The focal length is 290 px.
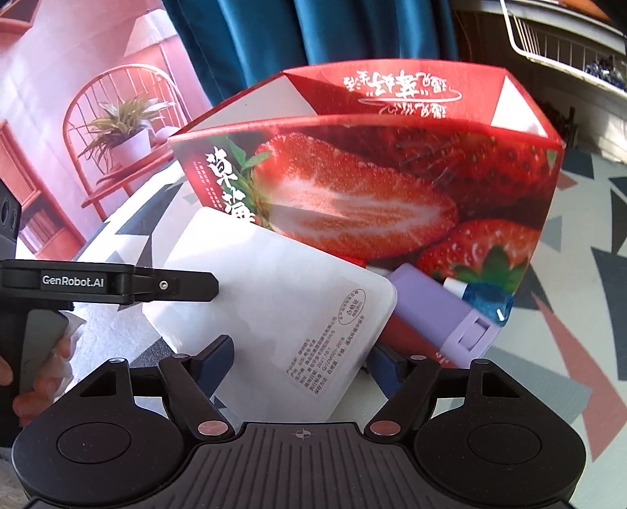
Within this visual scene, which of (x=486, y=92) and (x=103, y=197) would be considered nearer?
(x=486, y=92)

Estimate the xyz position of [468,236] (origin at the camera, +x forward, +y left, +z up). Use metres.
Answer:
(0.164, -0.107, 0.024)

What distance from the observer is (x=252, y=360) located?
140 mm

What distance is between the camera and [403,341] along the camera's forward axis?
167 mm

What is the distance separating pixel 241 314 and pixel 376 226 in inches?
4.38

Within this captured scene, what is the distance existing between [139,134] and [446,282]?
94.3cm

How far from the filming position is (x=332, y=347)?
0.412 feet

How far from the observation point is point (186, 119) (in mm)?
812

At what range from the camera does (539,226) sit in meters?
0.129

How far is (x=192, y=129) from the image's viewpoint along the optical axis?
0.247 metres

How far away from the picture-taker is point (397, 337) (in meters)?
0.170

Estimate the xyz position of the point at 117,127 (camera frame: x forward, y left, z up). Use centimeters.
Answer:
(69.4, 56.8, 45.4)

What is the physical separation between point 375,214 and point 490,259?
0.087 metres

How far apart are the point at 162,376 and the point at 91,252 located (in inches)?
17.76

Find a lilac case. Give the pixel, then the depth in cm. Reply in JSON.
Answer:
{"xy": [447, 309], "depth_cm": 16.9}

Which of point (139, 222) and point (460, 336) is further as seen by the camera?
point (139, 222)

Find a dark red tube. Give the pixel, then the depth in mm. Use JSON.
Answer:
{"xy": [411, 333], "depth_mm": 169}

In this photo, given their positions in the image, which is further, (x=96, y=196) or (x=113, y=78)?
(x=96, y=196)

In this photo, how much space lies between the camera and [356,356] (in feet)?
0.392
